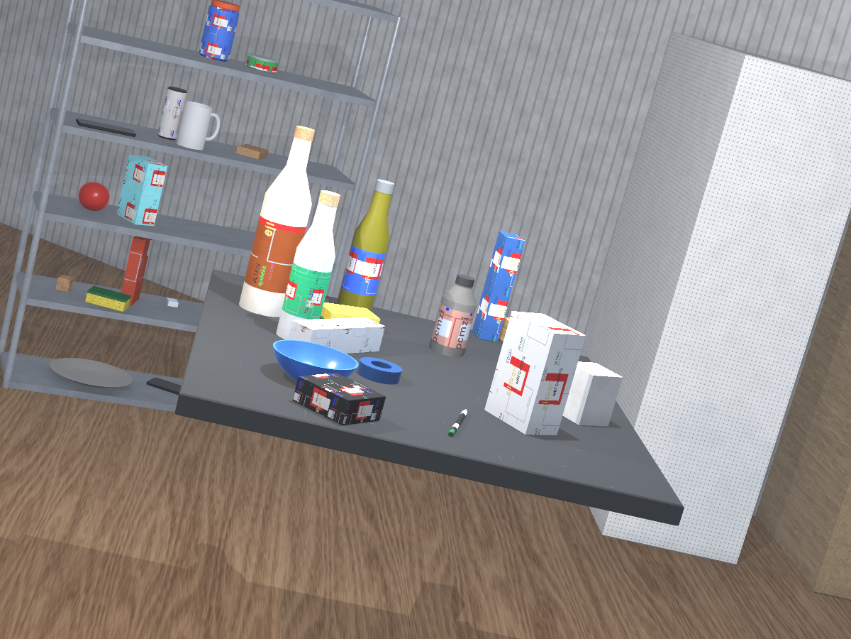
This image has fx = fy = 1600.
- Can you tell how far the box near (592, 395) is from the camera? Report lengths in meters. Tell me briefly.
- Roughly 2.39m.
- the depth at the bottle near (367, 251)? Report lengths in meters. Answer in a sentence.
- The bottle near (367, 251) sits about 2.67m away.
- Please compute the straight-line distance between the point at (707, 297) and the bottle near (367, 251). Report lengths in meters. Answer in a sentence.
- It's about 1.66m.
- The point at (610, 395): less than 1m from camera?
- no
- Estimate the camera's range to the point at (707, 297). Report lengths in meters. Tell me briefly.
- Roughly 4.12m.
